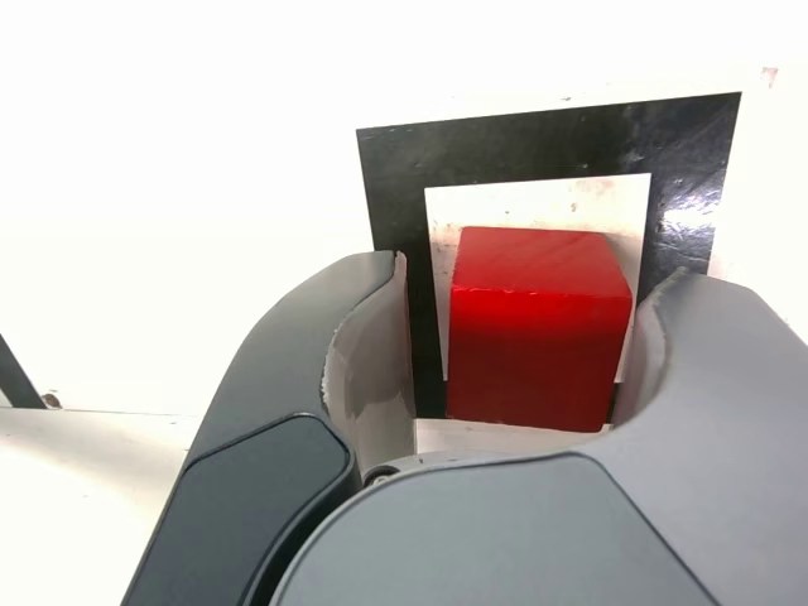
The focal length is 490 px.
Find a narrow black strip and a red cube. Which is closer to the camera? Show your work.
Narrow black strip: at (20, 397), depth ≈ 22.7 cm
Red cube: at (539, 312), depth ≈ 11.0 cm
Comparison: 11.0 < 22.7
Closer to the camera: red cube
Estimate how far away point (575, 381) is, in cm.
11.5
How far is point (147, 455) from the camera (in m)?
0.231
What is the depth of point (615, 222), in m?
0.139
